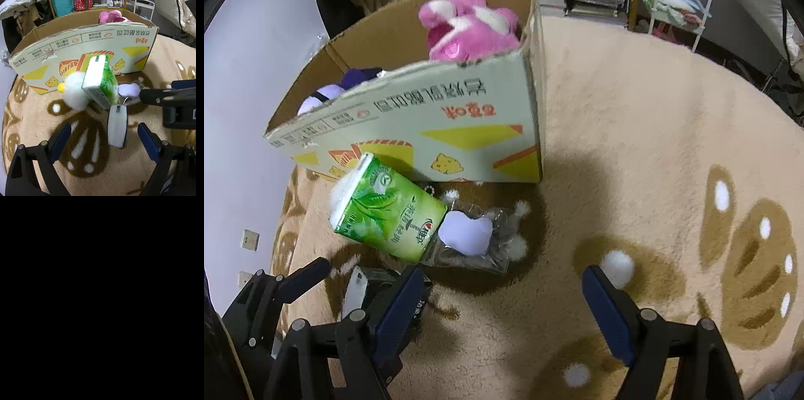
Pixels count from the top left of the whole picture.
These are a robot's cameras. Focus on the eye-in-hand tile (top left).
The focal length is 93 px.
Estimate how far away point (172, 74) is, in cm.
20.1
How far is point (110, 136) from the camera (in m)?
0.092
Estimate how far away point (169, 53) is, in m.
0.244
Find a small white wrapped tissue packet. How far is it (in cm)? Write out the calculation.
Pixel: (117, 126)
Endpoints: (107, 125), (127, 126)
Apparent size = sqrt((127 - 107)^2 + (126 - 125)^2) = 20 px
True size: about 2.1 cm
Depth = focal length * true size / apparent size = 93 * 2.1 / 20 = 9.8 cm
